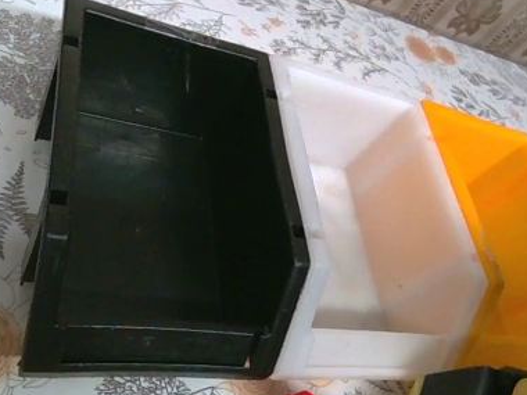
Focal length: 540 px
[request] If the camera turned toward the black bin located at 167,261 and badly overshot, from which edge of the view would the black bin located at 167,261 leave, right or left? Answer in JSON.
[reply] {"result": "right"}
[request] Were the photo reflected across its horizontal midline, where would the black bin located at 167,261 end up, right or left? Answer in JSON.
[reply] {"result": "left"}
